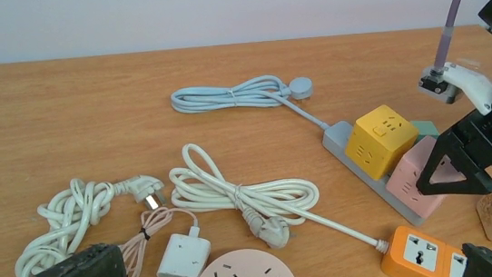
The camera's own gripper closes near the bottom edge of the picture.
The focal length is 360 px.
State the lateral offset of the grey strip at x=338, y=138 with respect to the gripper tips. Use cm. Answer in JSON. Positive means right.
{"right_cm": 6.2}

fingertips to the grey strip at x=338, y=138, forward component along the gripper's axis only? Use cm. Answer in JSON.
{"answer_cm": 36.9}

